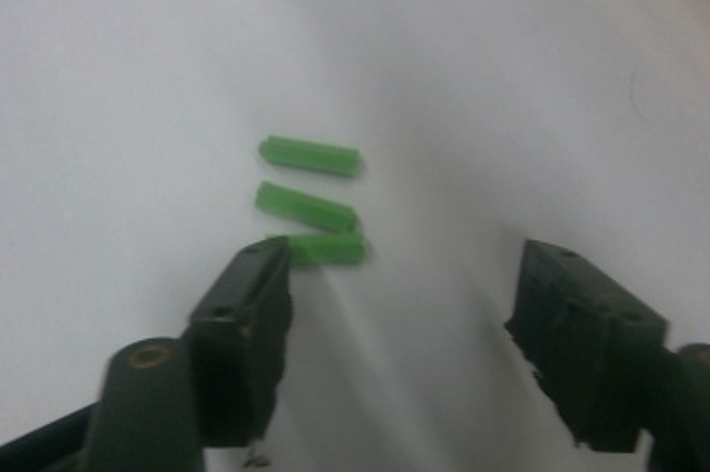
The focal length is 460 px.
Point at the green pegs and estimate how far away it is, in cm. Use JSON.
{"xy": [310, 203], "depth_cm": 11.2}
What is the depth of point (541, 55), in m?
0.137
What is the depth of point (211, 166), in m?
0.115
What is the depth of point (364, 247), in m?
0.114
